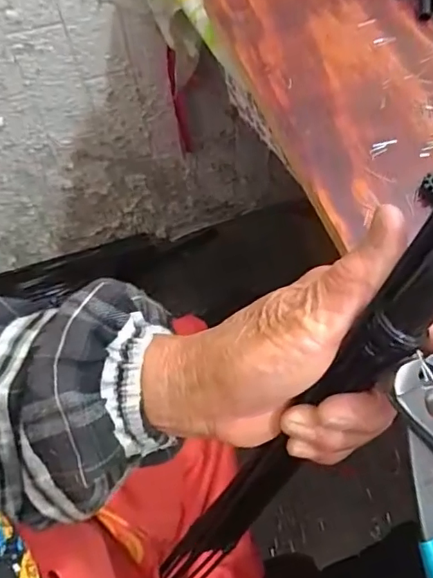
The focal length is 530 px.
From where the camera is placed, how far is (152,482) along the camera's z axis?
49.1 cm

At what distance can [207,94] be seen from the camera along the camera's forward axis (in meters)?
0.874

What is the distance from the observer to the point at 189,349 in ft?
0.791

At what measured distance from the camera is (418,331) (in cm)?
19.5

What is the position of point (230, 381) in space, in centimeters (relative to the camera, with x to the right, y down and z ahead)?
(0.7, 3.8, 22.1)

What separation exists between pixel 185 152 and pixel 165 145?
1.73 inches

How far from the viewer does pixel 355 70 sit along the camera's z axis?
0.418m

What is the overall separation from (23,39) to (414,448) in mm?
725

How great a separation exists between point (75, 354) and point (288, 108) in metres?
0.259

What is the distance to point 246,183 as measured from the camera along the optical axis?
118.7 centimetres

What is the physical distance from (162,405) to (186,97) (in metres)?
0.729

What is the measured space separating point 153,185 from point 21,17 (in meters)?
0.433

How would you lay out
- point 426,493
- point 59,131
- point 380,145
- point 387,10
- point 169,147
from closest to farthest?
point 426,493 → point 380,145 → point 387,10 → point 59,131 → point 169,147

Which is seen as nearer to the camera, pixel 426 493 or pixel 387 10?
pixel 426 493

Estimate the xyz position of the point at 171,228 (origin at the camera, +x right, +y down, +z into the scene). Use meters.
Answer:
(-0.103, -0.146, 1.261)

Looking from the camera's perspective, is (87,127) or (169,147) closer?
(87,127)

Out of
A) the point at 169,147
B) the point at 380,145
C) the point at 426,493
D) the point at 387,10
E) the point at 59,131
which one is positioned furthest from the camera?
the point at 169,147

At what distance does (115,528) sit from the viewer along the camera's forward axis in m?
0.405

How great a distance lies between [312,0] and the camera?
0.463m

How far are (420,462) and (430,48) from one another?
14.35 inches

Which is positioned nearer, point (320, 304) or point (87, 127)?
point (320, 304)

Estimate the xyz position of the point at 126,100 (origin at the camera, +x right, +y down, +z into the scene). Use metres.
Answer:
(-0.144, -0.307, 0.863)

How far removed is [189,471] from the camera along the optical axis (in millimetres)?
513
